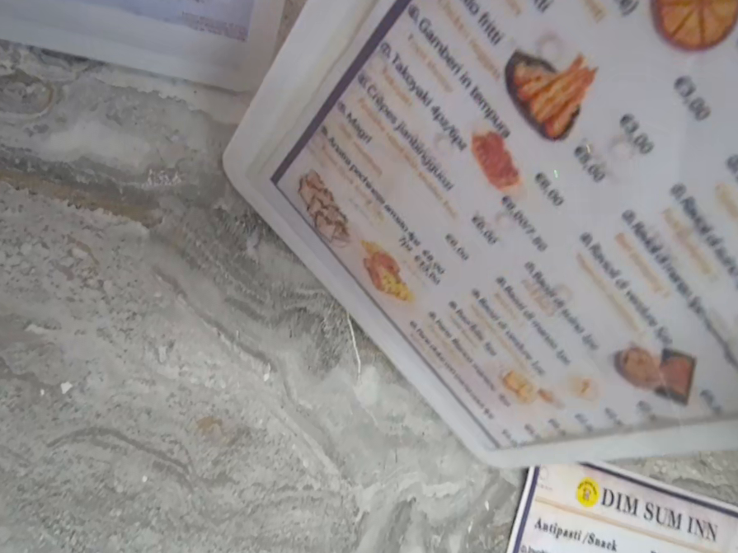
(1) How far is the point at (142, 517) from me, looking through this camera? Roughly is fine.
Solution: 0.20 m
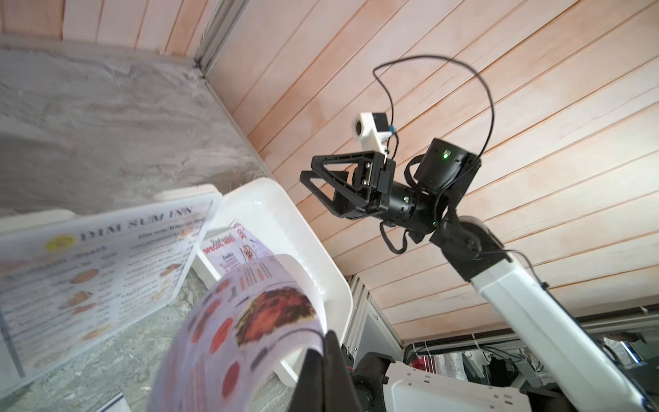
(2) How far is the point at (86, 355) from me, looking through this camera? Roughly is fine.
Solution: 0.26 m
